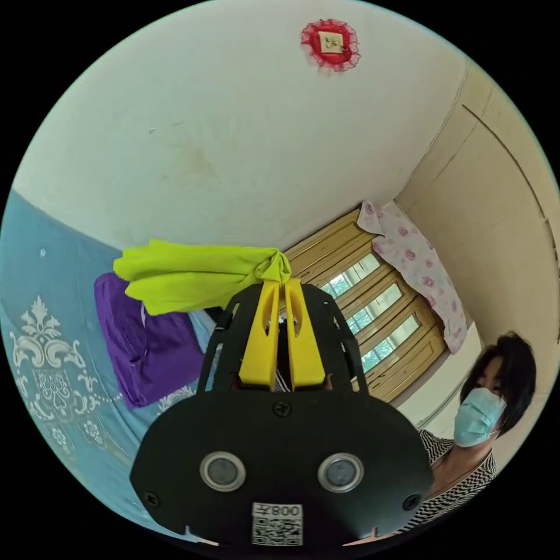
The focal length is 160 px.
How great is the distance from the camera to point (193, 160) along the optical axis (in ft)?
1.530

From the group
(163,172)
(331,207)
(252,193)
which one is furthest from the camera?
(331,207)

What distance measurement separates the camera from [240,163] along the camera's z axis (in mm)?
591

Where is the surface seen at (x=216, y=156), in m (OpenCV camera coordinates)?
(-0.266, -0.513, 0.504)

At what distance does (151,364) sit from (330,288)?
1.441m

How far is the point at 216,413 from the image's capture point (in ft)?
0.143

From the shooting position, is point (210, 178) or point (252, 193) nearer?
point (210, 178)

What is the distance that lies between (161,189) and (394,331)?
201.8 cm

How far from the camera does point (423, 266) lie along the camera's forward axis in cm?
136.8

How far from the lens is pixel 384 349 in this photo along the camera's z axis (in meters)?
1.341

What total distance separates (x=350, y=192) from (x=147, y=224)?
151.7 centimetres

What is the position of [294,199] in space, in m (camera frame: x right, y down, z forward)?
(0.082, -0.569, 1.013)

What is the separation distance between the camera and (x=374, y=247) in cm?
147.2

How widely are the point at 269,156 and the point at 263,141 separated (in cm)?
9.0

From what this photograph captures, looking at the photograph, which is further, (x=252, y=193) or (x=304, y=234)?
(x=304, y=234)

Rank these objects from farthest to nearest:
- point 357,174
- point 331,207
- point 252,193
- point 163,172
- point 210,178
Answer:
point 331,207
point 357,174
point 252,193
point 210,178
point 163,172

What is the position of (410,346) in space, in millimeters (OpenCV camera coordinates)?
(1321, 637, 1297)

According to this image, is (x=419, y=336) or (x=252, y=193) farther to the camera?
(x=419, y=336)

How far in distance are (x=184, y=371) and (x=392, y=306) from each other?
173.5cm

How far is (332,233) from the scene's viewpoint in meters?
1.562

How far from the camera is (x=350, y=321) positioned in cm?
144.2

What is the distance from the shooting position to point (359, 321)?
1.426 m

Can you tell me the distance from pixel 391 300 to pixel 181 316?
1721 mm
